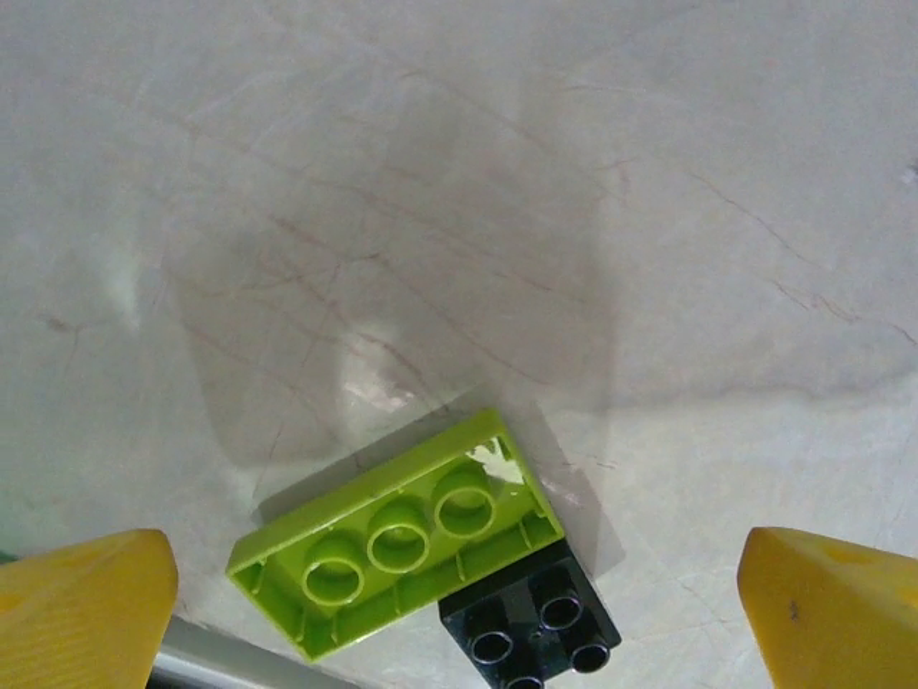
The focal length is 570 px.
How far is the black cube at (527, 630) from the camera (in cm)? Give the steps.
Actual span ≈ 3.0 cm
Edge pixels: (470, 659), (597, 596)
Span in pixels = √((597 - 470)² + (659 - 596)²) = 142 px
Distance = focal length · actual span / span in pixels = 570 · 3.0 / 142 = 12.0 cm
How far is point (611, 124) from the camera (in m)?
0.104
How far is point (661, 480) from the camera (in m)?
0.135
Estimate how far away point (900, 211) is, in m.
0.117
